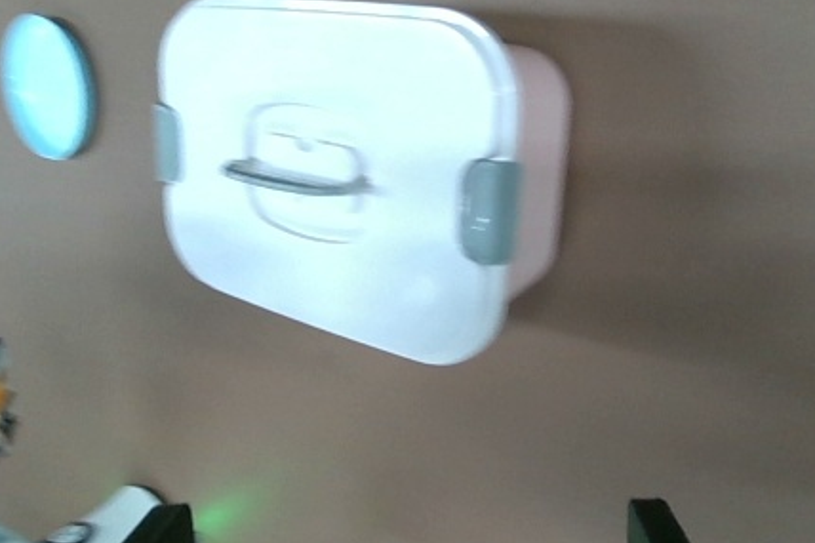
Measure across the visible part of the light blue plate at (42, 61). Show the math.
Physical size ≈ 18.5 cm
Edges: (33, 14), (62, 158)
Apparent size = sqrt((62 - 33)^2 + (158 - 14)^2) = 147 px
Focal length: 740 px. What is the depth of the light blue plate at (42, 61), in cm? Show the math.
Depth = focal length * physical size / apparent size = 740 * 18.5 / 147 = 93.1 cm
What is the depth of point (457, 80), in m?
0.450
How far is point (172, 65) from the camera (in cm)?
58.8
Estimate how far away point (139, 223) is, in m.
0.937
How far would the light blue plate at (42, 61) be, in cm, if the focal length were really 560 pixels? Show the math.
Depth = focal length * physical size / apparent size = 560 * 18.5 / 147 = 70.5 cm
